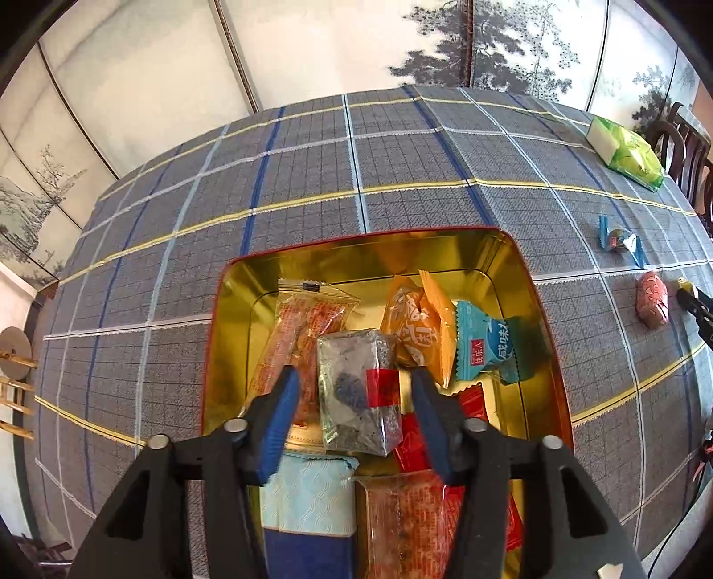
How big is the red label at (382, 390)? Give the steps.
Physical size ≈ 1.8 cm
Endpoints: (382, 369), (383, 406)
Size in pixels = √((383 - 382)² + (406 - 369)²) = 37 px
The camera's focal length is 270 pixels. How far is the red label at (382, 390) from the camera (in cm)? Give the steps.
Depth = focal length · physical size / size in pixels = 270 · 1.8 / 37 = 13.1 cm
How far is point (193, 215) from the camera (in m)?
0.262
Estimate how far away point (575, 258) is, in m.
0.181
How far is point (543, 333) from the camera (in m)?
0.115
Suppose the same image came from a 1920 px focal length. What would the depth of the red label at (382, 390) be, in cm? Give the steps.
Depth = focal length · physical size / size in pixels = 1920 · 1.8 / 37 = 93.4 cm
